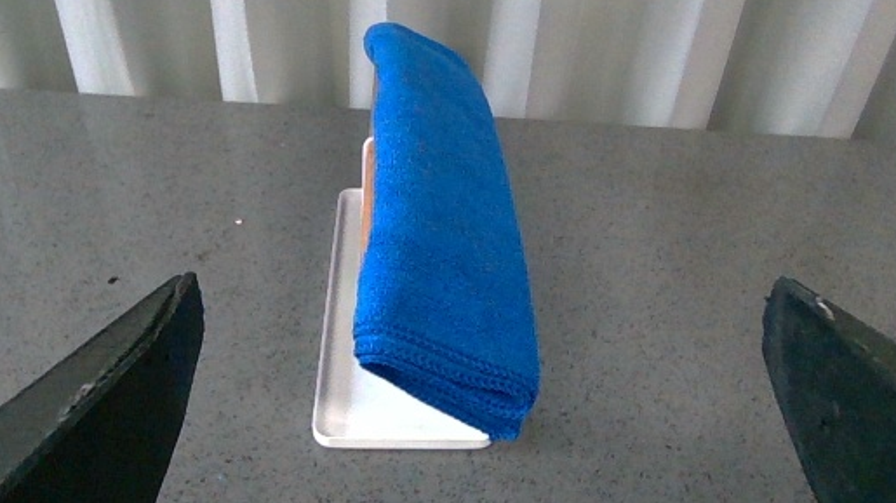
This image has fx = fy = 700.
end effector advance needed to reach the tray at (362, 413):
207 millimeters
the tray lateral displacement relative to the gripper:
left 39 millimeters
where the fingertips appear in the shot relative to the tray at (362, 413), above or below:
above
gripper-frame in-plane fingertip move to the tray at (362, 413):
left 39 millimeters, then down 271 millimeters
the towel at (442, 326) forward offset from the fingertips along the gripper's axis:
154 millimeters
